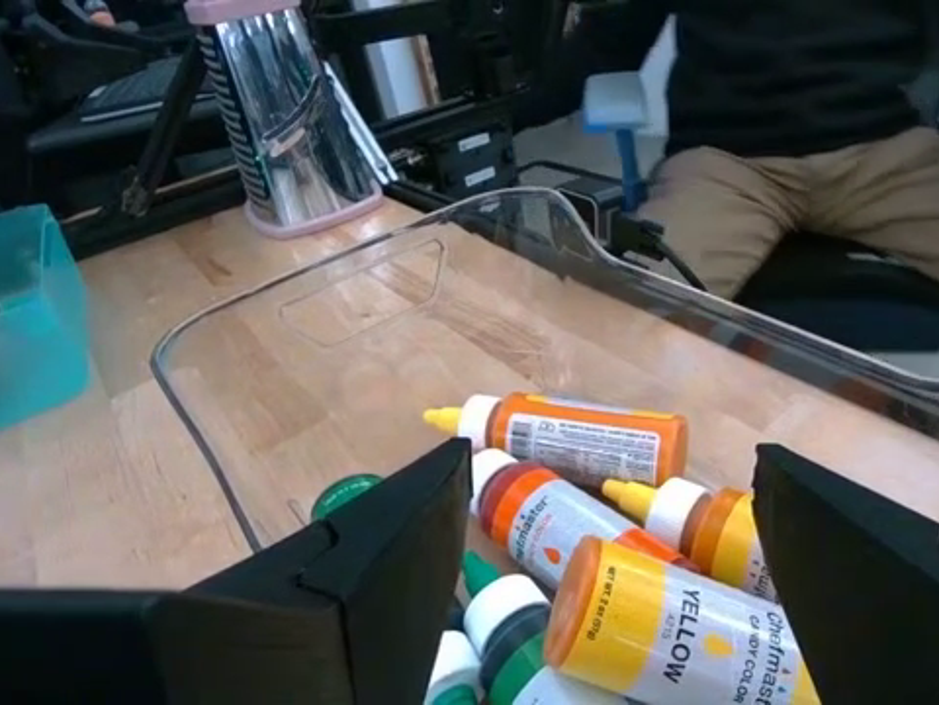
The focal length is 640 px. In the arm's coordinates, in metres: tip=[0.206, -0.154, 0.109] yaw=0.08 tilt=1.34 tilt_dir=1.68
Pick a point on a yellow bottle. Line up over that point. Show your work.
Yellow bottle: at (703, 521)
Spot straight below the gripper: below the picture
Offset right in the picture ≈ 0.030 m
Offset up in the picture ≈ 0.077 m
Picture right, in the arm's axes = (cos(yaw), sin(yaw)) = (cos(0.08), sin(0.08)) = (0.997, 0.080)
Picture up, in the arm's axes = (-sin(yaw), cos(yaw)) = (-0.080, 0.997)
Move = offset right × picture right + offset up × picture up = 0.030 × (0.997, 0.080) + 0.077 × (-0.080, 0.997) = (0.024, 0.079) m
New position = tip + move = (0.206, -0.154) + (0.024, 0.079) = (0.230, -0.075) m
Length of the move = √(0.024² + 0.079²) = 0.083 m
Lined up before the move (within 0.02 m)? 0.083 ≥ 0.02, so no
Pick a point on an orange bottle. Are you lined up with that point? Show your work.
Orange bottle: at (597, 441)
Spot straight below the gripper: below the picture
Offset right in the picture ≈ -0.004 m
Offset up in the picture ≈ 0.121 m
Picture right, in the arm's axes = (cos(yaw), sin(yaw)) = (cos(0.08), sin(0.08)) = (0.997, 0.080)
Picture up, in the arm's axes = (-sin(yaw), cos(yaw)) = (-0.080, 0.997)
Move = offset right × picture right + offset up × picture up = -0.004 × (0.997, 0.080) + 0.121 × (-0.080, 0.997) = (-0.014, 0.120) m
New position = tip + move = (0.206, -0.154) + (-0.014, 0.120) = (0.192, -0.034) m
Length of the move = √((-0.014)² + 0.120²) = 0.121 m
Lined up (within 0.02 m)? 0.121 ≥ 0.02, so no
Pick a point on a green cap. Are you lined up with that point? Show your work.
Green cap: at (480, 574)
Spot straight below the gripper: below the picture
Offset right in the picture ≈ -0.053 m
Offset up in the picture ≈ 0.073 m
Picture right, in the arm's axes = (cos(yaw), sin(yaw)) = (cos(0.08), sin(0.08)) = (0.997, 0.080)
Picture up, in the arm's axes = (-sin(yaw), cos(yaw)) = (-0.080, 0.997)
Move = offset right × picture right + offset up × picture up = -0.053 × (0.997, 0.080) + 0.073 × (-0.080, 0.997) = (-0.059, 0.069) m
New position = tip + move = (0.206, -0.154) + (-0.059, 0.069) = (0.147, -0.085) m
Length of the move = √((-0.059)² + 0.069²) = 0.091 m
Lined up (within 0.02 m)? 0.091 ≥ 0.02, so no
